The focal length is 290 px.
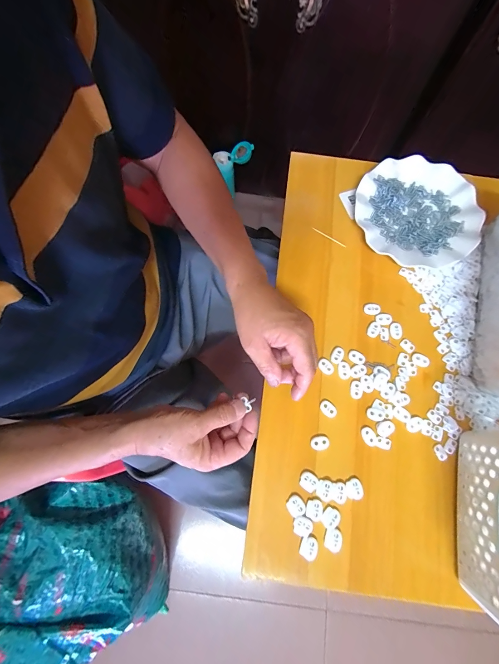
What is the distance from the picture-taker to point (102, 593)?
535 millimetres

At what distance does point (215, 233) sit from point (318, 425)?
0.886 feet

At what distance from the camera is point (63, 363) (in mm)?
287

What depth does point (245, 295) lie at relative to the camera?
32.3 cm

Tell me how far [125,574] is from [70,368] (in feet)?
1.62

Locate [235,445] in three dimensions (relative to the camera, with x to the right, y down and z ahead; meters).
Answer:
(-0.016, 0.129, 0.336)

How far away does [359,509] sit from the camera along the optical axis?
351 millimetres

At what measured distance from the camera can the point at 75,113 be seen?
0.787 ft

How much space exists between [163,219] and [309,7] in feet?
1.55

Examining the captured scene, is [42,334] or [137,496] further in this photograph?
[137,496]

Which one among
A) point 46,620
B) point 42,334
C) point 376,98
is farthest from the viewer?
point 376,98

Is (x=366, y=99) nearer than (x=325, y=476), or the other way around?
(x=325, y=476)

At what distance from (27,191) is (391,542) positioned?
49.0 cm

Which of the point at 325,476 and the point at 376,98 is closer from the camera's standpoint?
the point at 325,476

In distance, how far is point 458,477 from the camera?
1.154 ft

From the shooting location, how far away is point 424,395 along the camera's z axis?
1.277 ft

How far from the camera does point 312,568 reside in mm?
334

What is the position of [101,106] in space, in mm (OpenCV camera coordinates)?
(-129, -197, 258)

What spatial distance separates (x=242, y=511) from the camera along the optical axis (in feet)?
1.40

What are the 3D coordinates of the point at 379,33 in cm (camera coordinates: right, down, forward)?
(25.4, -58.2, 57.4)

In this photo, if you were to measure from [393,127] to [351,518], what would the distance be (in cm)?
90.0

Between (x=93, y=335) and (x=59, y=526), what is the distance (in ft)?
1.49

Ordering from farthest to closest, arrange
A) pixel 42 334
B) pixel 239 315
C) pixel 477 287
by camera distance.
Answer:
pixel 477 287
pixel 239 315
pixel 42 334
